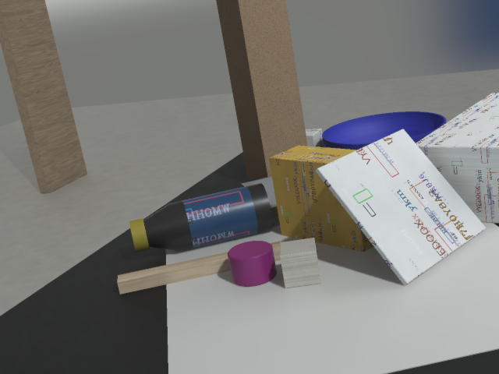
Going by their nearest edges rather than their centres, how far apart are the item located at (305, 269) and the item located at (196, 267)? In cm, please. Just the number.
3.1
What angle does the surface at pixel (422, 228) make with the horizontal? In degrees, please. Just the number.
49
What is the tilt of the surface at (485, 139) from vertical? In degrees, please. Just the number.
90
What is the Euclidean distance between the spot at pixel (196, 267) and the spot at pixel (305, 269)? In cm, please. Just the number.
10.4
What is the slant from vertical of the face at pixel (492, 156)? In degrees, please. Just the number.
0
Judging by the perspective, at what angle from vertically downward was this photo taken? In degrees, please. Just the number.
73
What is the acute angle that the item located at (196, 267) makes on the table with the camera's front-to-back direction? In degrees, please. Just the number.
85
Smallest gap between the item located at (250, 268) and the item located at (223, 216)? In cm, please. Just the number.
6.2
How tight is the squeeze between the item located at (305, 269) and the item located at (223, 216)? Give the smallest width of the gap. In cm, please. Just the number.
8.9
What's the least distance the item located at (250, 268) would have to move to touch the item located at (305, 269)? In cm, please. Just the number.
0.7
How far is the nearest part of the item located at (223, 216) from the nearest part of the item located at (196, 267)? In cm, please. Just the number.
3.8
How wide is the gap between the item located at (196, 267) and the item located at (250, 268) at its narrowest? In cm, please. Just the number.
0.5
